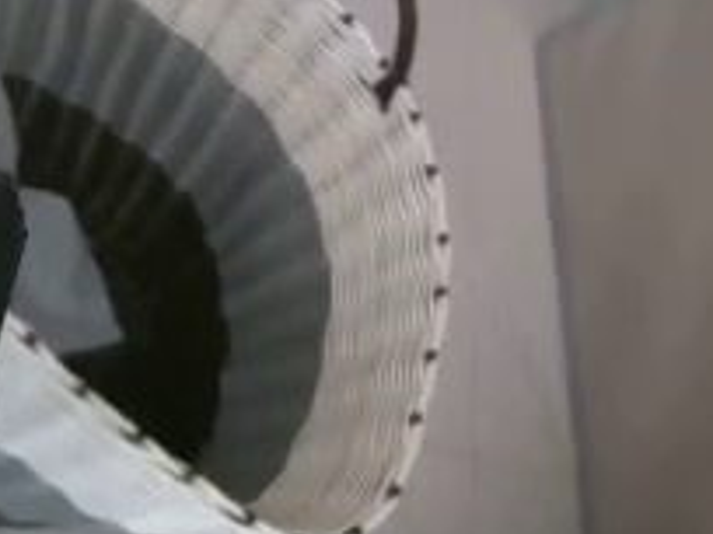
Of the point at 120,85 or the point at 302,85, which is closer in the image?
the point at 302,85

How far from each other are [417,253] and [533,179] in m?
0.760

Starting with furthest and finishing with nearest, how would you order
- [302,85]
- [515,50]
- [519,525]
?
1. [515,50]
2. [519,525]
3. [302,85]

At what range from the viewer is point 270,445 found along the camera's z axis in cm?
82.4

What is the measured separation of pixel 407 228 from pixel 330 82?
0.386 ft

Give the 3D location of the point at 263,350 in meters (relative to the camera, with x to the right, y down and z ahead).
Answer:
(-0.073, 0.066, 0.899)

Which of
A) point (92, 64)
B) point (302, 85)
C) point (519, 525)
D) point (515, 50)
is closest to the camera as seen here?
point (302, 85)

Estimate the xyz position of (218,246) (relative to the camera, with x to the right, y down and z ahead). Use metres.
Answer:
(-0.117, -0.018, 0.964)

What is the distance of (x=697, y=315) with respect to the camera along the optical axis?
124.1 cm

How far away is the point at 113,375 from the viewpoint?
40.96 inches

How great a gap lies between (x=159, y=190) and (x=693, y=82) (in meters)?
0.685

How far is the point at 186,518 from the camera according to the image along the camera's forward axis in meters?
0.631

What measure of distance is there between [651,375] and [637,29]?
456mm

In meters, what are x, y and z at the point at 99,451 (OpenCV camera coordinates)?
(-0.138, 0.099, 0.613)

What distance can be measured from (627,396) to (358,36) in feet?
2.275

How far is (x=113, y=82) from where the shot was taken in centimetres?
91.6

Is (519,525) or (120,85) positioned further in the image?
(519,525)

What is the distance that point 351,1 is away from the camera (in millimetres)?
1426

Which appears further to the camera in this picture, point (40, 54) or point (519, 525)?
point (519, 525)

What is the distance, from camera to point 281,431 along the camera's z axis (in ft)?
2.704

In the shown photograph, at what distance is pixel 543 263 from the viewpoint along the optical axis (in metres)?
1.420

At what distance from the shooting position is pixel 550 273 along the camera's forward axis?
1.422 meters

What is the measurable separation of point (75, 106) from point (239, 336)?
0.240 m
